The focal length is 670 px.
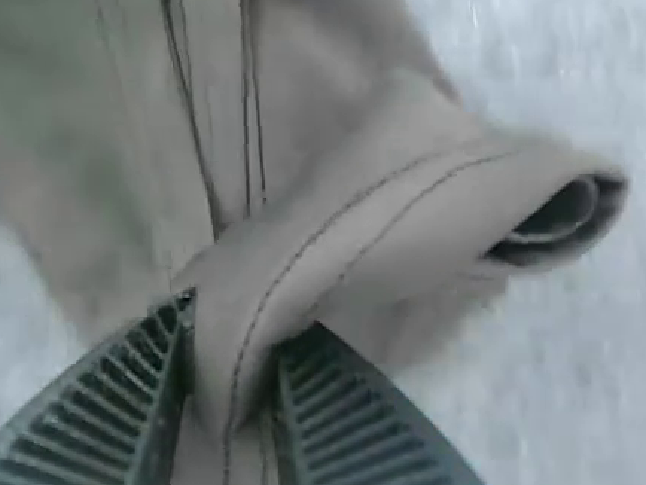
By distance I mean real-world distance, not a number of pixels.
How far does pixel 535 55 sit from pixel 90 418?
194mm

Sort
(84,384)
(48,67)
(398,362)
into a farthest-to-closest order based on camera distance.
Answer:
(398,362)
(48,67)
(84,384)

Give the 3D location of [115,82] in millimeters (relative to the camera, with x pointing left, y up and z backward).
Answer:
(58, 45, -183)

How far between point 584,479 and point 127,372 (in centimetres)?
22.4

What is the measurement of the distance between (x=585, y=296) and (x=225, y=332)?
0.18m

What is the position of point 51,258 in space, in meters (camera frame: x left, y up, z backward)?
(0.083, -0.005, -0.203)

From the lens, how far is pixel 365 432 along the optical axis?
0.10m

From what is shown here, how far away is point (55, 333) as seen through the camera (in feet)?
0.72

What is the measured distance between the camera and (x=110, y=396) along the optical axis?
0.329 ft

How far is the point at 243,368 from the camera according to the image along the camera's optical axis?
0.388 ft

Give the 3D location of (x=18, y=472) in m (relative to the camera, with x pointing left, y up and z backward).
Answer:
(0.038, -0.028, -0.083)

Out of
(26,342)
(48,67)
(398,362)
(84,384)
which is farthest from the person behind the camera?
(398,362)

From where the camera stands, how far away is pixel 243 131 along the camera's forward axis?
19.1cm

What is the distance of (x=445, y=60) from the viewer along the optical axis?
0.738 feet

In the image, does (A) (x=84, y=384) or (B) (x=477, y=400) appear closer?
(A) (x=84, y=384)

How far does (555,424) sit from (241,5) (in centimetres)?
19.2

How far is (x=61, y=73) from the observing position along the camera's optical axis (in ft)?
0.60

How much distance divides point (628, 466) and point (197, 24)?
0.23 meters

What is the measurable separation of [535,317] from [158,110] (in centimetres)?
15.5

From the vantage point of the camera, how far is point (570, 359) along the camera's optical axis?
0.26 meters

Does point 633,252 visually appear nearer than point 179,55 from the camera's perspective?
No

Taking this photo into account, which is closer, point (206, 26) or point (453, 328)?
point (206, 26)

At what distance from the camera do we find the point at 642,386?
0.27 metres
